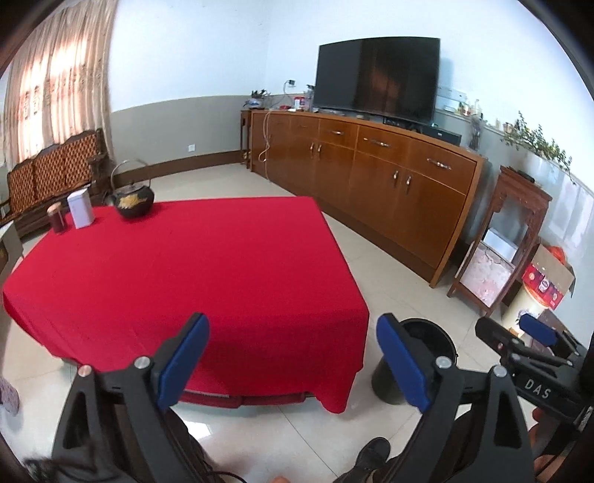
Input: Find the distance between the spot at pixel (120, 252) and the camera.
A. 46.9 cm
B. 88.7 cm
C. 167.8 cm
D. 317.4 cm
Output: A
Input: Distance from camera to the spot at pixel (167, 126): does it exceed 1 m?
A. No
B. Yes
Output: B
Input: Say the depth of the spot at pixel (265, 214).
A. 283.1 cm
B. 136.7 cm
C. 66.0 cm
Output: C
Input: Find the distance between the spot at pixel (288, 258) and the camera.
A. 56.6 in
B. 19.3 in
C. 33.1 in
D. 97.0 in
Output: B
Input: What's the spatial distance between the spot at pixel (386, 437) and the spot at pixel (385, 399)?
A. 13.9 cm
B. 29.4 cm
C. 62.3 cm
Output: A
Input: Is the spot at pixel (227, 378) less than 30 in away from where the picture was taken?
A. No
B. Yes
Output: B
